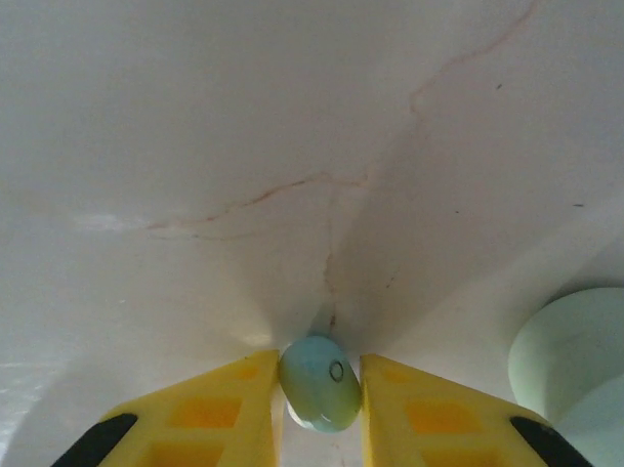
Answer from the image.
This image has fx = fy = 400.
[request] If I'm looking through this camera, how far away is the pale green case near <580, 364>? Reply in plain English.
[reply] In this image, the depth of the pale green case near <580, 364> is roughly 2.9 inches.
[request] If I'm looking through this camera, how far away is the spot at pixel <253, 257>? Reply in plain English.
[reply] In this image, the depth of the spot at pixel <253, 257> is roughly 3.2 inches.
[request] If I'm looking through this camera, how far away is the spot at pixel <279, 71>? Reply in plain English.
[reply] In this image, the depth of the spot at pixel <279, 71> is roughly 2.5 inches.
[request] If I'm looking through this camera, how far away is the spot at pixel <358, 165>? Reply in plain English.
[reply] In this image, the depth of the spot at pixel <358, 165> is roughly 2.8 inches.
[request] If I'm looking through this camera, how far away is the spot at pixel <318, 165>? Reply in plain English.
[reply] In this image, the depth of the spot at pixel <318, 165> is roughly 2.8 inches.
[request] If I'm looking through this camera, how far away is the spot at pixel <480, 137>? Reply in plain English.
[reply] In this image, the depth of the spot at pixel <480, 137> is roughly 2.8 inches.
